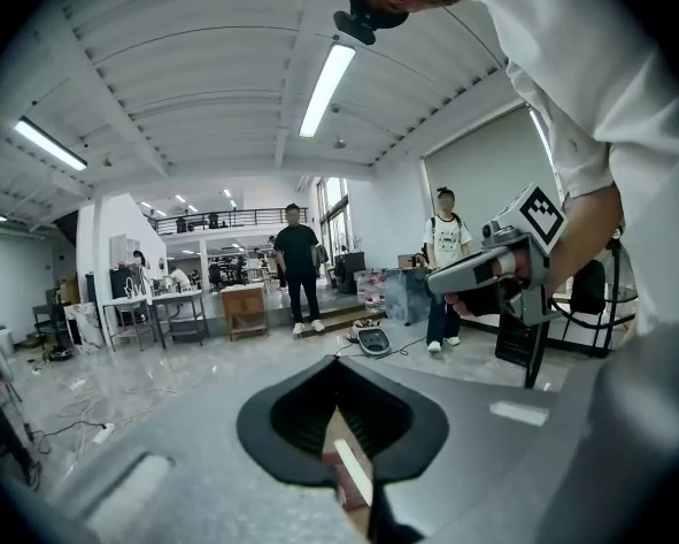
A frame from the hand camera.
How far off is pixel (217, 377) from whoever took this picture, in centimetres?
I'd estimate 133.8 cm.
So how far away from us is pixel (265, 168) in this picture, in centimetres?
I'd estimate 248.7 cm.
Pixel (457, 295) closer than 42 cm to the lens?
yes
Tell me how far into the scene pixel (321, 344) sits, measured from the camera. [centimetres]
It's about 206.7 cm away.
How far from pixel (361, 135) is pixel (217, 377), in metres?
roughly 3.600 m
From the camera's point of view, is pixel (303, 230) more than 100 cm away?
yes
